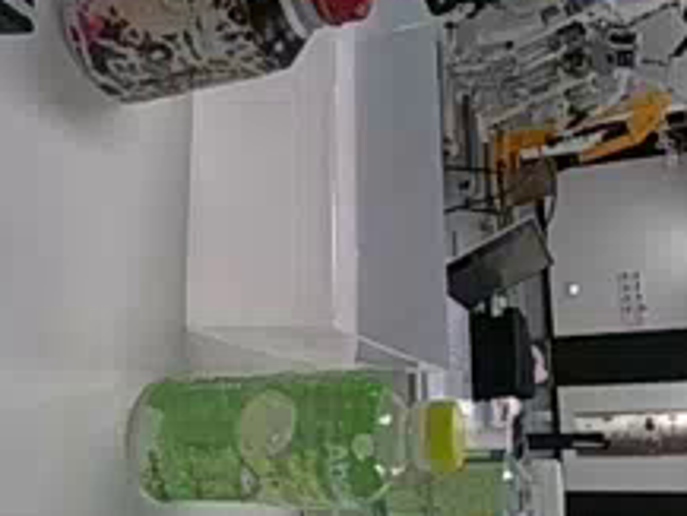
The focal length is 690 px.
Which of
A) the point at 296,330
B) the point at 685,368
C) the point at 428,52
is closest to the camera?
the point at 296,330

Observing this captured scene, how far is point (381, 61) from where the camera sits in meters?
0.648

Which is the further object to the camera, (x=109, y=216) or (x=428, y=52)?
(x=428, y=52)

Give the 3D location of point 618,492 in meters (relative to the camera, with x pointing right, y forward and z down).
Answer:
(3.361, 8.174, 2.862)

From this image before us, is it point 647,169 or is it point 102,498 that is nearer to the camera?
point 102,498

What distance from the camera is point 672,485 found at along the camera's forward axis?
25.921ft

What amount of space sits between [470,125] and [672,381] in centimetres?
464.4

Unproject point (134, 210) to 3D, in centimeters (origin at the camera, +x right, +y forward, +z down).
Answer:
(-10.3, 34.3, -2.3)

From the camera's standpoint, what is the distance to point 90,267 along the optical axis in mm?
310

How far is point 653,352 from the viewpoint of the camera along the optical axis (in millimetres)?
8043

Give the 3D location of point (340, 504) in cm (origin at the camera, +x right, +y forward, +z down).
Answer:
(-0.1, 29.9, 10.9)

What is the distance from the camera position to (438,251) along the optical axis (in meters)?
0.613

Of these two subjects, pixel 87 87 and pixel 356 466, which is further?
pixel 87 87

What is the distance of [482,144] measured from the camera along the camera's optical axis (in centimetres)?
579.8

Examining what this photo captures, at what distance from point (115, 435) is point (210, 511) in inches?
3.62

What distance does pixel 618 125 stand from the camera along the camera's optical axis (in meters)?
5.917

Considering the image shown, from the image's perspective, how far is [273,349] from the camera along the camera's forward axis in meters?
0.405

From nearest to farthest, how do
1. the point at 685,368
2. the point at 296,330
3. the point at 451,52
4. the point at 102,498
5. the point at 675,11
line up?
the point at 102,498 < the point at 296,330 < the point at 675,11 < the point at 451,52 < the point at 685,368

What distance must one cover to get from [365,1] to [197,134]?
142 millimetres

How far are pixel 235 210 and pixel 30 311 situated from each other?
0.411ft

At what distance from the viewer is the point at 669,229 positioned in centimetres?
791.4

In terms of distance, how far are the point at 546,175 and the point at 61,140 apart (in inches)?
181.03

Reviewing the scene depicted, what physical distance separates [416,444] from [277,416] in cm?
6.1
